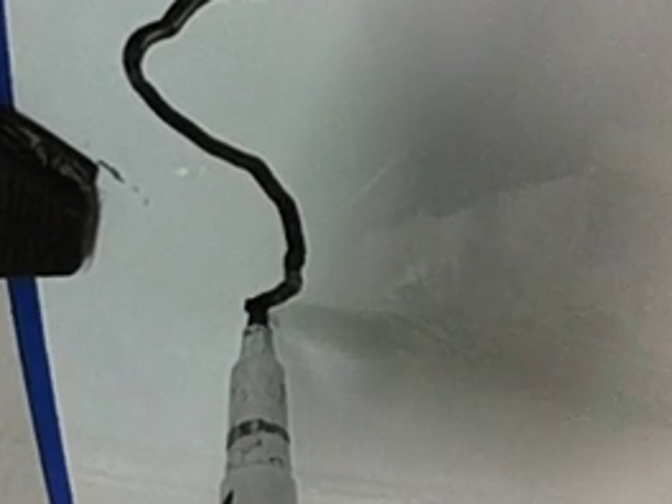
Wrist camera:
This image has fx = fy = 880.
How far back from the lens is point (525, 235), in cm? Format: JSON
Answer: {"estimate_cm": 12.2}
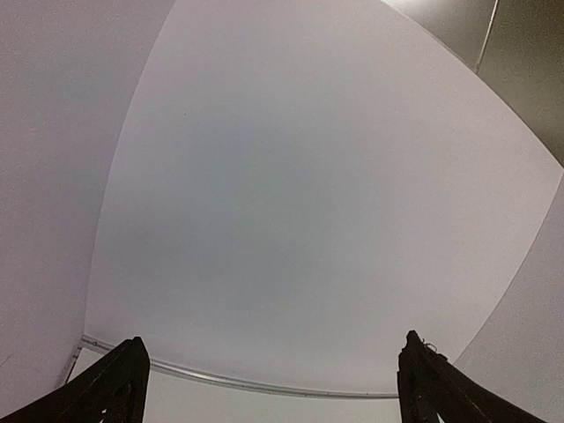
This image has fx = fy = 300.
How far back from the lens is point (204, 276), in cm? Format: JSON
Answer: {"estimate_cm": 57.6}
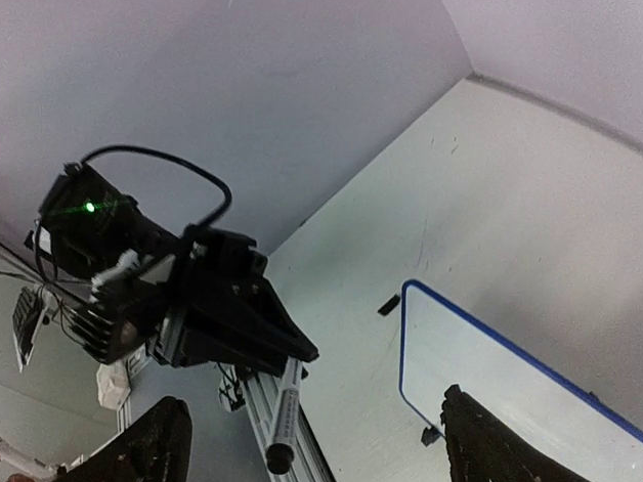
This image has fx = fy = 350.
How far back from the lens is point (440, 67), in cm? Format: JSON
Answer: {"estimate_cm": 72.8}
